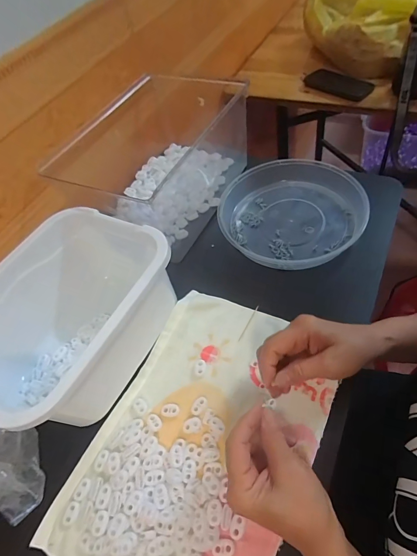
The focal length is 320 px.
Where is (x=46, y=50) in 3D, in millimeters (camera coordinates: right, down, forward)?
(-229, -328, 528)

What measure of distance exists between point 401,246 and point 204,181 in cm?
122.1

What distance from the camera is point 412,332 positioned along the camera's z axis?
31.6cm

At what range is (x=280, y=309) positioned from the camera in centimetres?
50.3

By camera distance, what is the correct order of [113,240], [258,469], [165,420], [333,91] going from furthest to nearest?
[333,91] > [113,240] > [165,420] > [258,469]

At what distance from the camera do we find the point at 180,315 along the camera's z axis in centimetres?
45.3

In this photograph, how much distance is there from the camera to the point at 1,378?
42.9 centimetres

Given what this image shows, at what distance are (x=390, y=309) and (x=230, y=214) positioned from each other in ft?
2.117

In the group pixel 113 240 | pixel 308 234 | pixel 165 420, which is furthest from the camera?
pixel 308 234

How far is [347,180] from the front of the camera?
0.526 metres

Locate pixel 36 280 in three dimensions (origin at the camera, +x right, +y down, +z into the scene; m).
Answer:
(-0.226, 0.007, 0.469)

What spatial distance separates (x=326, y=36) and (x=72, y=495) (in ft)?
3.459

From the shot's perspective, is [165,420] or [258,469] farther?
[165,420]

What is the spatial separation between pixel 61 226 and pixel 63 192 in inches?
4.03

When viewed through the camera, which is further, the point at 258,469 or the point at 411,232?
the point at 411,232

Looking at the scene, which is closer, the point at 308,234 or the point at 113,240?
the point at 113,240

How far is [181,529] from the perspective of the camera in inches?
11.78

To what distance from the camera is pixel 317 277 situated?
1.542 ft

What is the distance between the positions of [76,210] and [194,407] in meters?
0.301

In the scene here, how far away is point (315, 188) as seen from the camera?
22.57 inches

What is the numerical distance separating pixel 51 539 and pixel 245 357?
27.7 cm

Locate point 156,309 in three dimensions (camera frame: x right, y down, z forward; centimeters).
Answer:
(-6.6, 4.5, 44.3)

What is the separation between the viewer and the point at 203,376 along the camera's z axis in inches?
15.73
